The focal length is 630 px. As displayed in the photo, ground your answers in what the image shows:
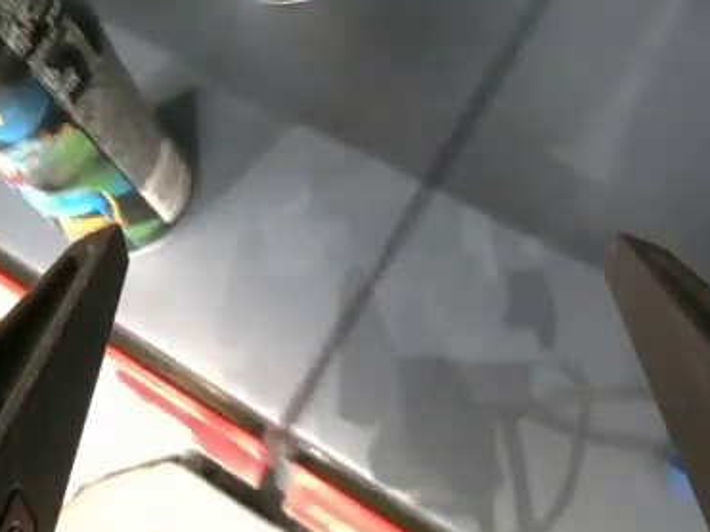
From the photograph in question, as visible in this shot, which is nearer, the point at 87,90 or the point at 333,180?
the point at 87,90

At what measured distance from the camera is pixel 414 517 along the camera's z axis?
0.815ft

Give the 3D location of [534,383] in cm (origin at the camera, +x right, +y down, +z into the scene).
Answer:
(7.4, 4.9, 26.3)

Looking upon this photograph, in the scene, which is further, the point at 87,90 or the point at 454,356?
the point at 454,356

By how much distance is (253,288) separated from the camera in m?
0.285

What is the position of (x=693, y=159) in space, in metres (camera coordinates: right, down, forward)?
(0.155, -0.049, 0.294)

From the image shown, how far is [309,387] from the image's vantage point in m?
0.268

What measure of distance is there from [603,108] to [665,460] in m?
0.163

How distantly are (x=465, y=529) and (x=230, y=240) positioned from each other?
16.0 cm

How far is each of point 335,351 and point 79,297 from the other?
0.603 ft

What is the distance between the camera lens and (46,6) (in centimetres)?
17.2

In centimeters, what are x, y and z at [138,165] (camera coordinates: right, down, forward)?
(-8.6, -4.0, 24.6)

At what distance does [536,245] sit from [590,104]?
0.080 m

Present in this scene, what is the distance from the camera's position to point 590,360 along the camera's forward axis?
264 millimetres

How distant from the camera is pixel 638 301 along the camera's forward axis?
112 millimetres

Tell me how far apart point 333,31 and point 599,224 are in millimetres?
166

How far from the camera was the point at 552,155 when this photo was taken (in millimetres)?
299

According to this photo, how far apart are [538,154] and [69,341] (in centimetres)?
25.4

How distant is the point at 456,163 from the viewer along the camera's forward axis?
0.301 metres

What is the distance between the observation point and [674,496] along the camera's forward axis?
244mm
